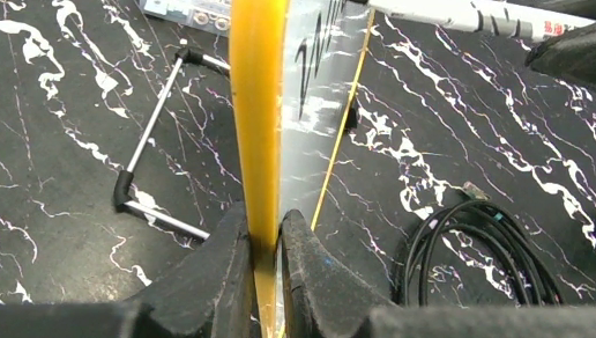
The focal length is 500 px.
The surface at (75, 254) from the surface at (149, 112), distance? Give it in m. Leave out the unit.
0.125
The surface at (171, 70) from the surface at (320, 218), distance? Give it in m. Leave out the unit.
0.179
The surface at (0, 295) from the surface at (196, 73), distance? Give it in m. Leave out the unit.
0.227
What's the distance from my viewpoint to the surface at (59, 137)? Give it in m. Leave out the unit.
0.367
Is the surface at (196, 73) more distant from the camera than 0.2 m? Answer yes or no.
Yes.
